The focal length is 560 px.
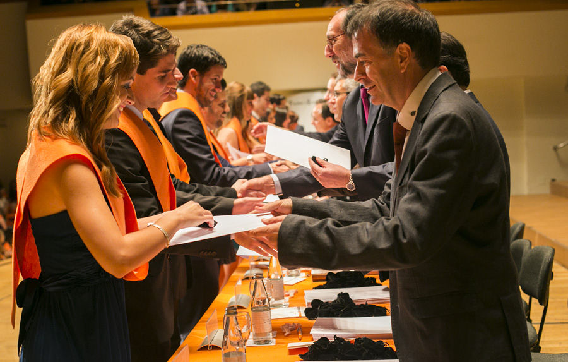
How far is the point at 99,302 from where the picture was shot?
160cm

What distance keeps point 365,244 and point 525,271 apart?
198 centimetres

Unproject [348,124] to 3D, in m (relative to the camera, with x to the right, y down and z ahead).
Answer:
(0.37, -0.32, 3.20)

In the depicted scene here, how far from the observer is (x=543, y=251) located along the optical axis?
9.43 ft

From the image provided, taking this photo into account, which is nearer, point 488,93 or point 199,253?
point 199,253

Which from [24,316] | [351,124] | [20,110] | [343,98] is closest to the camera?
[24,316]

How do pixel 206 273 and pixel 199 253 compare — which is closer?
pixel 199 253

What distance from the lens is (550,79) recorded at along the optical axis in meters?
11.0

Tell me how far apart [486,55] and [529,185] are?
115 inches

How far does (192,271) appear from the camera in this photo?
2652 mm

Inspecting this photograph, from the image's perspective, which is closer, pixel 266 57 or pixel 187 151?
pixel 187 151

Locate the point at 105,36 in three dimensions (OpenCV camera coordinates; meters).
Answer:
(-0.51, -0.41, 1.61)

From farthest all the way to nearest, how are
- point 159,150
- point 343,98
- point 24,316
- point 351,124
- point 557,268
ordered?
point 557,268 → point 343,98 → point 351,124 → point 159,150 → point 24,316

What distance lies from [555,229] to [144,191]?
6.08m

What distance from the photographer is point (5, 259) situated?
8.78m

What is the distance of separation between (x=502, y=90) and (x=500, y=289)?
10.8m

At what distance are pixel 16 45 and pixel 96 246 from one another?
9972mm

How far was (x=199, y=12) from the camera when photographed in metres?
10.1

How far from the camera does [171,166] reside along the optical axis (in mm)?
2732

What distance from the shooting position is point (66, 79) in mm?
1530

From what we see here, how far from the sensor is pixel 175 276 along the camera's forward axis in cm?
248

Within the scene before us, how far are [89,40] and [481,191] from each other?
112cm

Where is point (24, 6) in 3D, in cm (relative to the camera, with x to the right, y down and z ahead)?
(-474, -320, 1027)
